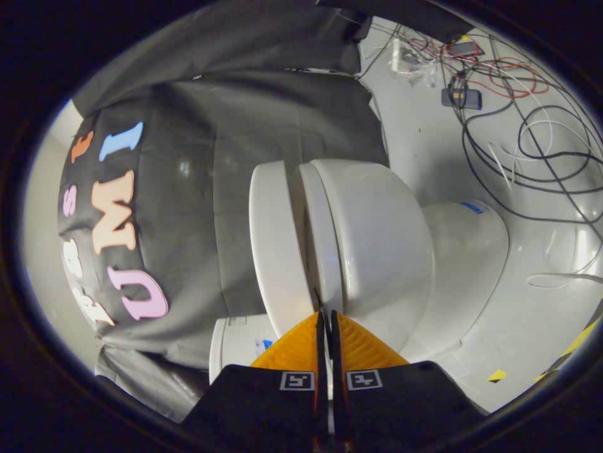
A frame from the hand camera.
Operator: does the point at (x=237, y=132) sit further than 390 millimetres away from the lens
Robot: yes
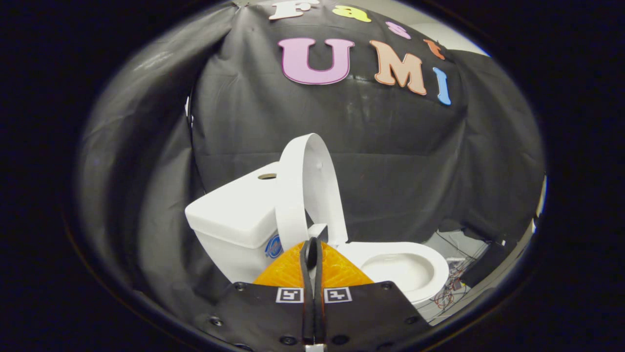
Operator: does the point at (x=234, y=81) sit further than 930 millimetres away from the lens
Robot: no
